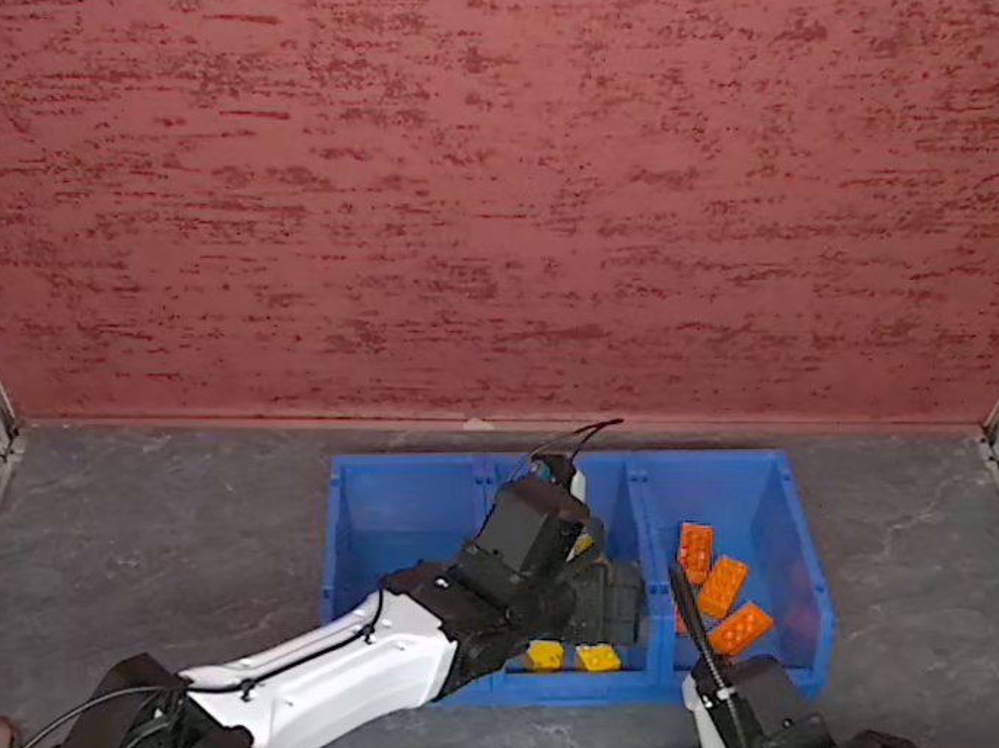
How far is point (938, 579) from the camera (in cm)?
110.6
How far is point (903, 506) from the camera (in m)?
1.171
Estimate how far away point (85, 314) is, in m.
1.152
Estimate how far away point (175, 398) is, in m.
1.248
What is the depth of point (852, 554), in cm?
112.4
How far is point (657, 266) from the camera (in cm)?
108.4
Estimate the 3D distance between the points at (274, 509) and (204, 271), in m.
0.264
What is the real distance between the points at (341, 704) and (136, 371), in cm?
75.2
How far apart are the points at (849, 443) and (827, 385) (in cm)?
7.3
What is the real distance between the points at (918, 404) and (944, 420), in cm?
4.4
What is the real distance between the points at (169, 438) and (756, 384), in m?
0.685
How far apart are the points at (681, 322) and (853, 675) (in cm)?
41.1
